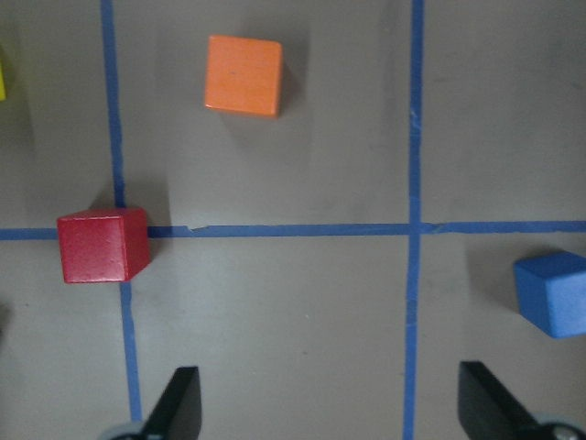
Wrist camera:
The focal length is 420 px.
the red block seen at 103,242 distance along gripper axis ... 15.2 centimeters
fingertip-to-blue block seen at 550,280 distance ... 23.7 centimeters
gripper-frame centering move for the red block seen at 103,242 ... left 15.2 centimeters, up 2.8 centimeters
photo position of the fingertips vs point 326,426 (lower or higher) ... higher
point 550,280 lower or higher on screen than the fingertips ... higher
